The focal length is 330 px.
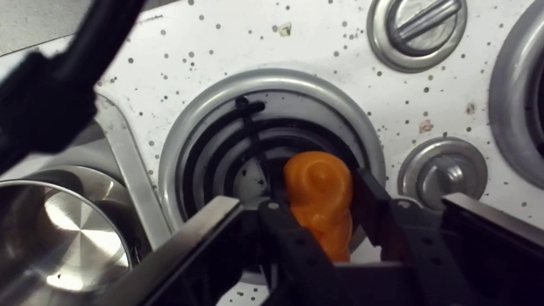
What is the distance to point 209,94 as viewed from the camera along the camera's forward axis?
0.570 feet

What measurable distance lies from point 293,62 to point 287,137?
0.040 meters

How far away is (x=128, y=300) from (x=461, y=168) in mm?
180

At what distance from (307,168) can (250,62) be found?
0.220 feet

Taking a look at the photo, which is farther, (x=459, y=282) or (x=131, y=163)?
(x=131, y=163)

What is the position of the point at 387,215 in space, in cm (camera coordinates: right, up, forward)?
(4.4, -2.4, 12.5)

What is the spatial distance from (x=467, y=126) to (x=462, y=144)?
0.011 meters

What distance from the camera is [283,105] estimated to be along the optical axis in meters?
0.175

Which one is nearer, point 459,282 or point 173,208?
point 459,282

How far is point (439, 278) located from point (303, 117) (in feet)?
0.360

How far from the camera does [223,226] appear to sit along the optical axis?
0.368 feet

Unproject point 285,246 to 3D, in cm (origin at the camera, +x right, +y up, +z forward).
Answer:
(0.4, -2.7, 9.5)

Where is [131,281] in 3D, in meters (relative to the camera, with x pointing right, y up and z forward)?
(-0.037, -0.033, 0.085)

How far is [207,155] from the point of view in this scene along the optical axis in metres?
0.181

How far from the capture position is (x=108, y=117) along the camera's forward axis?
0.179 m

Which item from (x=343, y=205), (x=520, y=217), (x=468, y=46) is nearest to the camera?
(x=343, y=205)

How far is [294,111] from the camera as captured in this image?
0.175m

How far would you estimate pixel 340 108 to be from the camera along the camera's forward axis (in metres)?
0.173

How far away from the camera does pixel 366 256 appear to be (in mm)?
208

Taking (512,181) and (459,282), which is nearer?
(459,282)

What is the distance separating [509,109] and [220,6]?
6.43 inches

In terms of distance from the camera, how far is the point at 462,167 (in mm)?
187

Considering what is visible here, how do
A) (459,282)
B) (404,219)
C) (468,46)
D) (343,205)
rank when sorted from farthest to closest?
(468,46), (343,205), (404,219), (459,282)
